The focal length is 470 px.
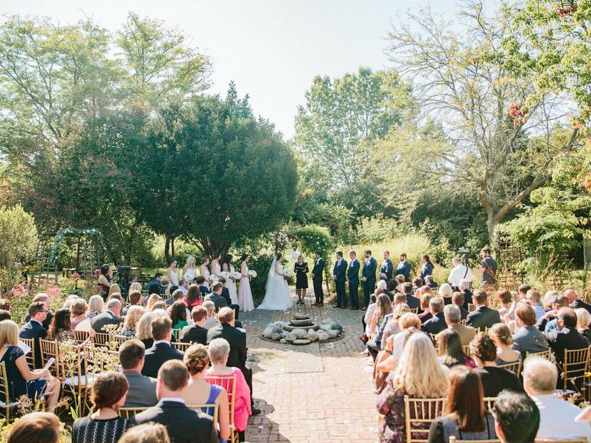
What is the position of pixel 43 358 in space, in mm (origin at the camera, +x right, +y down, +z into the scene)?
(-3576, 1950, 6570)

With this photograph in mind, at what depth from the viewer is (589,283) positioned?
12.8 meters

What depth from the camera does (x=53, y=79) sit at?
2656cm

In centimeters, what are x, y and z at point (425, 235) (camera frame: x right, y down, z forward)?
(702, 77, 2527)

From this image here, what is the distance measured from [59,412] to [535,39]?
14.4 m

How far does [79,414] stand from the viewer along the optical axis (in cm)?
591

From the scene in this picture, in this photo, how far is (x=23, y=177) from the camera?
21260 mm

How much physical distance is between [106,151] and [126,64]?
1406cm

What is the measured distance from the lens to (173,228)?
18530mm

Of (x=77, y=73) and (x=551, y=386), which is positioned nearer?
(x=551, y=386)

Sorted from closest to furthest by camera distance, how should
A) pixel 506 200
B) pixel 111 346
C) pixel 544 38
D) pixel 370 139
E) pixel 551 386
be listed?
1. pixel 551 386
2. pixel 111 346
3. pixel 544 38
4. pixel 506 200
5. pixel 370 139

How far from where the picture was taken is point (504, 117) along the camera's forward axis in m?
22.1

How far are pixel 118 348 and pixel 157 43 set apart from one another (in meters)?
28.3

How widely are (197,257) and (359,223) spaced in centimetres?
1604

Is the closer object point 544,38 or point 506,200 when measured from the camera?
point 544,38

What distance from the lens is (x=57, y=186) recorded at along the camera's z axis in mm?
18826

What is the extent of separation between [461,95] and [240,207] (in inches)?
488

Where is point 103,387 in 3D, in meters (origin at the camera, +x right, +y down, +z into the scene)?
(-1.35, 1.17, 3.27)

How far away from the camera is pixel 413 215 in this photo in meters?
29.0

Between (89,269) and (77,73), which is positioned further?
(77,73)

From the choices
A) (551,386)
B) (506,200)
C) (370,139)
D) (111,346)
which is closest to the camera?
(551,386)

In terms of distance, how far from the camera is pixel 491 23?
21515mm

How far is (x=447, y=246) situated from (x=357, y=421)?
21.0 metres
